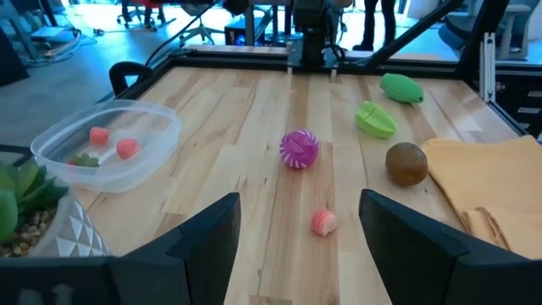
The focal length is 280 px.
Question: Is the pink striped ball's center x pixel coordinate less than the tupperware's?
Answer: no

Question: If you tore the picture into two strips with a vertical tear separating the pink striped ball from the tupperware, which strip would the pink striped ball be on, the right or left strip?
Answer: right

